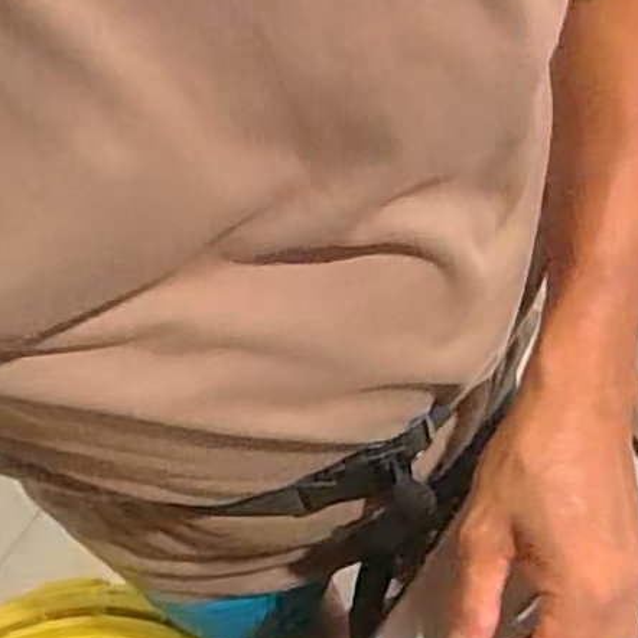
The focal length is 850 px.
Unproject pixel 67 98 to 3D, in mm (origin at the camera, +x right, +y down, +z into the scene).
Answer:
(-55, -48, 205)

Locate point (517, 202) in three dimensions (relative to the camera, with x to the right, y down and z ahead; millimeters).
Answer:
(79, -44, 330)

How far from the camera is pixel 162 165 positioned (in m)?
0.226

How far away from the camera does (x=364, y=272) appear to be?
292mm

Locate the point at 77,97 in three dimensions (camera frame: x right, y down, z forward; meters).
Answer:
(-0.053, -0.049, 0.206)

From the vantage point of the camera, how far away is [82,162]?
21.5 centimetres

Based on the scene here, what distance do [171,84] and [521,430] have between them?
202 millimetres

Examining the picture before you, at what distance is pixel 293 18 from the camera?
21.2 centimetres

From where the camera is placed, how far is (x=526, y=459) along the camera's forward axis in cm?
33.4

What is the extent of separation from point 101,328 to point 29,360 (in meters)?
0.025

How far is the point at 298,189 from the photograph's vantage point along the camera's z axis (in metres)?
0.252

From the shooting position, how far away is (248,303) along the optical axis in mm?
283

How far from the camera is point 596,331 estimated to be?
346 millimetres

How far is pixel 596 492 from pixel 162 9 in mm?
239

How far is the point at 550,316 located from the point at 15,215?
0.729 ft

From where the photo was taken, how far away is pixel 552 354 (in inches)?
13.70
